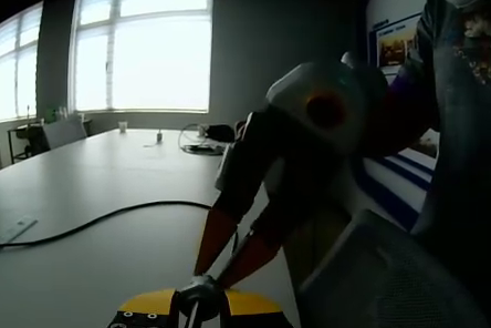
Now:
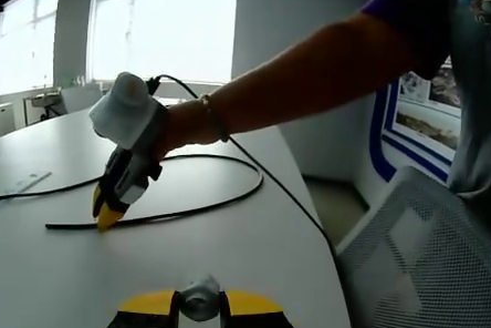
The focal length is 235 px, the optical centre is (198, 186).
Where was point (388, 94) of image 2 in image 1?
hidden
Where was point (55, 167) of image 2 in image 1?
[43, 214]
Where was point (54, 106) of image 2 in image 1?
[38, 138]
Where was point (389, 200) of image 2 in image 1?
[347, 243]
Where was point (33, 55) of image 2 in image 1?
[17, 85]
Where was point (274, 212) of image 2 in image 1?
hidden
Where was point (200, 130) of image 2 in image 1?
moved
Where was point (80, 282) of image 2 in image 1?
[73, 327]
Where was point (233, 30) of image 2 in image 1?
[210, 58]
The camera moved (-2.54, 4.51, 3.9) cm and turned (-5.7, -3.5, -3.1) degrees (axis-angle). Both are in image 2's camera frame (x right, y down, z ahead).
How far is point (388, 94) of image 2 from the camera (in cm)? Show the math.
Same point in image 1: hidden, so can't triangulate
Estimated depth ~ 149.9 cm
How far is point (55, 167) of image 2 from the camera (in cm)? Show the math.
Same point in image 1: (43, 214)
Lens distortion: too large to triangulate
Estimated depth ~ 50.5 cm
